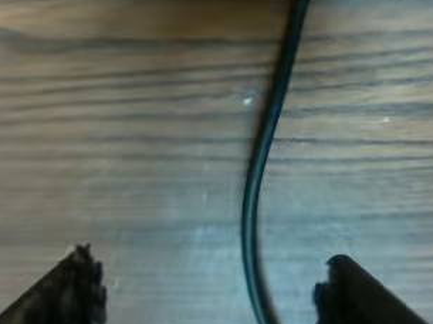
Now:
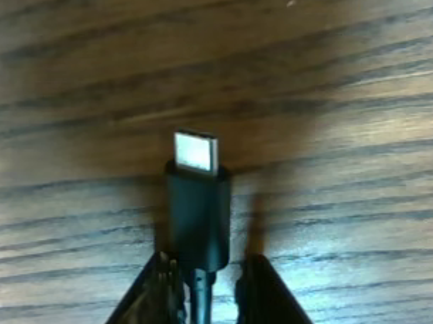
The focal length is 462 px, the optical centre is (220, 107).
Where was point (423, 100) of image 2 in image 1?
out of view
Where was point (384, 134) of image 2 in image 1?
out of view
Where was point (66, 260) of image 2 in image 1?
out of view
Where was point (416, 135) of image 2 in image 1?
out of view
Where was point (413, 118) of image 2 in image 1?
out of view
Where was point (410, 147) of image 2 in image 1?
out of view
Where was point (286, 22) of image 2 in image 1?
out of view
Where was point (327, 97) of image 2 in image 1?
out of view
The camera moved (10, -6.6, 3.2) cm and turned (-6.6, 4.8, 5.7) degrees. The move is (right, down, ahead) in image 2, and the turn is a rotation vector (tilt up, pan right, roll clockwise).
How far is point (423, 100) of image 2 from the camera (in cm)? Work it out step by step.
Same point in image 1: out of view, so can't triangulate
Depth by eye ≈ 8.2 cm
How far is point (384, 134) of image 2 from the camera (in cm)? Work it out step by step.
Same point in image 1: out of view, so can't triangulate
Depth by eye ≈ 8.5 cm
